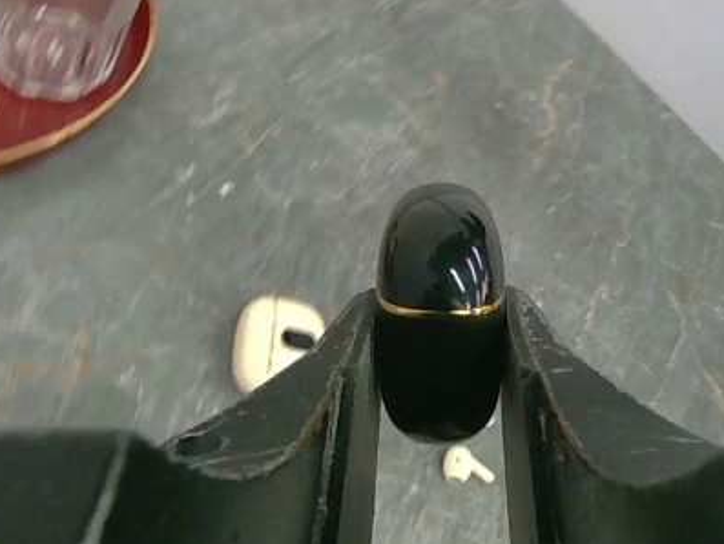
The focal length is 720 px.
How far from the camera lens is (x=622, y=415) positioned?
0.276 feet

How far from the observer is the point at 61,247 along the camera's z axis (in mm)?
368

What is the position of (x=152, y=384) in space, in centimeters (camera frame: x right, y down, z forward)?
(-9.6, 5.1, 35.0)

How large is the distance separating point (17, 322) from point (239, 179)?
14.5 cm

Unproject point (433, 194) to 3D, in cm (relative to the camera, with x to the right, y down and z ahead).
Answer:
(1.3, -1.4, 13.0)

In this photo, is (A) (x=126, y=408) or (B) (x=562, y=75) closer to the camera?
(A) (x=126, y=408)

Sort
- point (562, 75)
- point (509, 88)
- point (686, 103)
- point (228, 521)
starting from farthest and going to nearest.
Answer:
point (686, 103)
point (562, 75)
point (509, 88)
point (228, 521)

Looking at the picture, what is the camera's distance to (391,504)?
0.362m

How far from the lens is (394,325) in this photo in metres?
0.122

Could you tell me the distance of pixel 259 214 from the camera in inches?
16.79

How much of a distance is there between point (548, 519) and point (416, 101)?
1.625 ft

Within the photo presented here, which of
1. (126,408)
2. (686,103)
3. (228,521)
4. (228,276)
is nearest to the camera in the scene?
(228,521)

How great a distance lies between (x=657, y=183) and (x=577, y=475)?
623 mm

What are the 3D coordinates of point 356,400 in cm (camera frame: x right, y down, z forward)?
(0.0, 1.7, 9.9)

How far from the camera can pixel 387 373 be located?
0.413 ft

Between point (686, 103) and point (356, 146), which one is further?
point (686, 103)

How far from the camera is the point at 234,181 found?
1.417ft

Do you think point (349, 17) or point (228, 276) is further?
point (349, 17)

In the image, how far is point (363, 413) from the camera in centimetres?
10.6

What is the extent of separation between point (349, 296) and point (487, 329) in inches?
11.85

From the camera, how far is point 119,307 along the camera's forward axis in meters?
0.363

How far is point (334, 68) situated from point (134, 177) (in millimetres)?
186

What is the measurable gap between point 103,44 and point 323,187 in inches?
5.84
